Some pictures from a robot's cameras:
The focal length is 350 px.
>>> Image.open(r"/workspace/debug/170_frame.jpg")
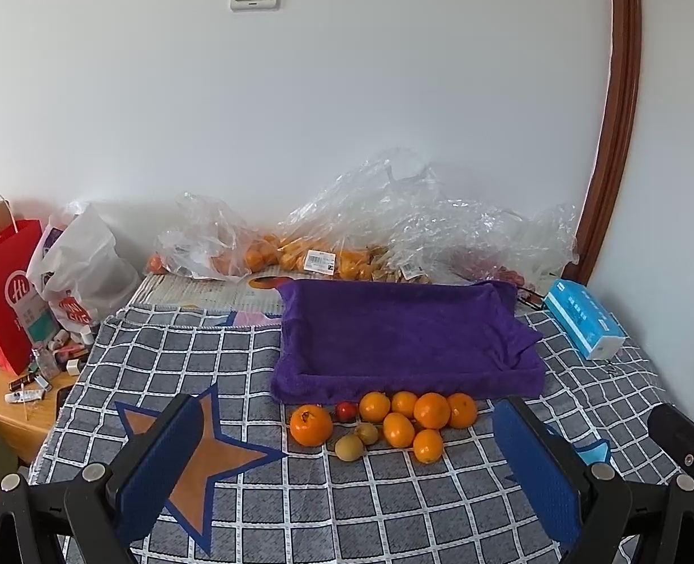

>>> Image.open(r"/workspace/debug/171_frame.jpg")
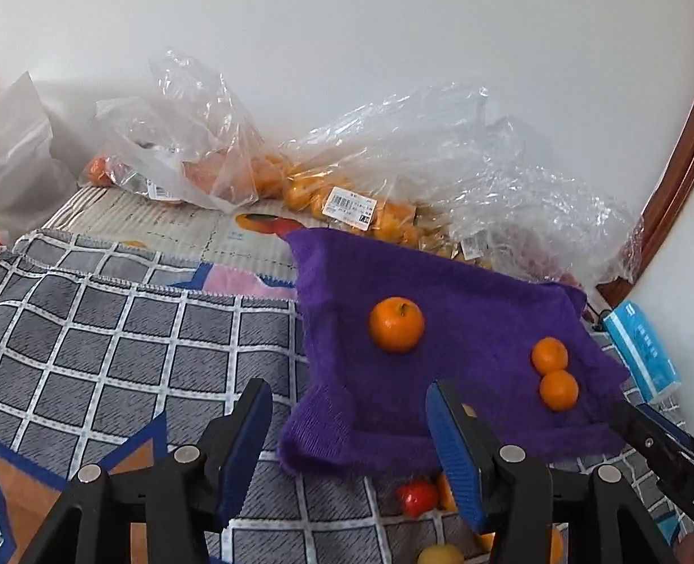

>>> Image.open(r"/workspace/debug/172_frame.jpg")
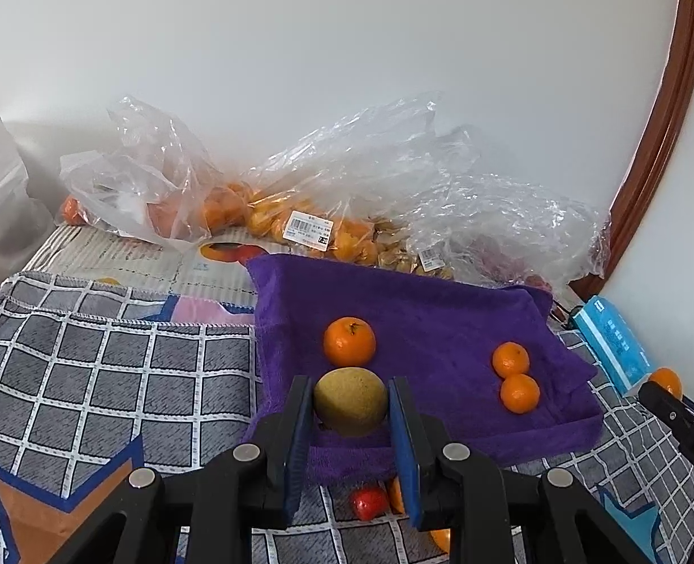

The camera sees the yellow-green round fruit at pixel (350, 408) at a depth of 10.6 cm.
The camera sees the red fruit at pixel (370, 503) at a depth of 17.8 cm.
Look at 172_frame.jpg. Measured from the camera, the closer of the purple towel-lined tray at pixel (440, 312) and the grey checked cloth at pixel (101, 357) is the grey checked cloth.
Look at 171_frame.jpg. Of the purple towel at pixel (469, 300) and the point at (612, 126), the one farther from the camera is the point at (612, 126).
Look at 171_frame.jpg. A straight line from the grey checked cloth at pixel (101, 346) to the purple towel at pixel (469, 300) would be 34.2 cm long.
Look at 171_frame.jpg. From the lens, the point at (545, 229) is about 38.7 cm away.
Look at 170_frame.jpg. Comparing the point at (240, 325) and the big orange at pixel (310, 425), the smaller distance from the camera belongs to the big orange at pixel (310, 425).
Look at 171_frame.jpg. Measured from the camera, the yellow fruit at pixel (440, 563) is 13.0 cm away.
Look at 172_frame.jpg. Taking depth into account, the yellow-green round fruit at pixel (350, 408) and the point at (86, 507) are 17.5 cm apart.
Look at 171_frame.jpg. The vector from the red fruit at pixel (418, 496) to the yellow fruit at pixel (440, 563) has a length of 4.2 cm.
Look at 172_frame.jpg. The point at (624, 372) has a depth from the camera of 35.8 cm.
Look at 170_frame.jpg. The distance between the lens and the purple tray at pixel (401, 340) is 47.6 cm.
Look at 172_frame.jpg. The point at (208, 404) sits 21.4 cm from the camera.
